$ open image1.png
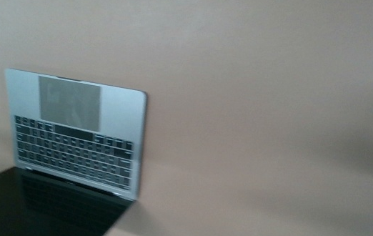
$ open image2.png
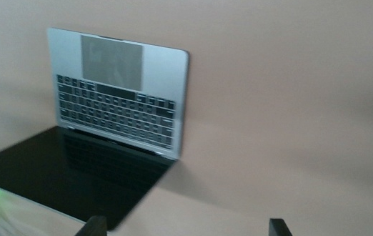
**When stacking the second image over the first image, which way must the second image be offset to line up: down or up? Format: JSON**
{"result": "down"}

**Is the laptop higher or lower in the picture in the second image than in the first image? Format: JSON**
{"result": "higher"}

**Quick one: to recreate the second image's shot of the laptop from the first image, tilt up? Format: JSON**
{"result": "no"}

